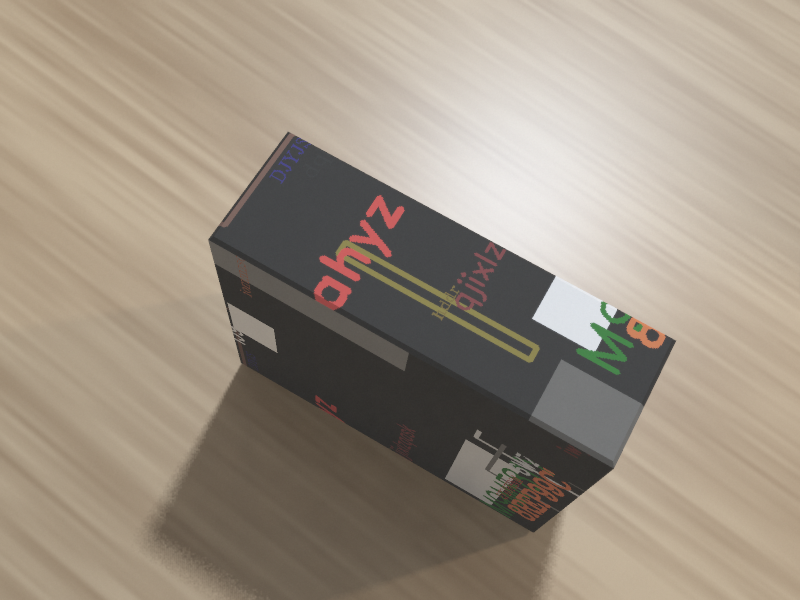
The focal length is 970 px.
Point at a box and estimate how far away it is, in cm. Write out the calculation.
Position in the image: (430, 335)
Opposite edges: (217, 227), (623, 446)
Span in the image = sqrt((623 - 217)^2 + (446 - 227)^2) = 461 px
Real span: about 8.1 cm
Depth = focal length * real span / span in the image = 970 * 8.1 / 461 = 17.0 cm
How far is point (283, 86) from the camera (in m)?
0.272
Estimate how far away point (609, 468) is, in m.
0.165
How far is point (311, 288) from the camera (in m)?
0.172
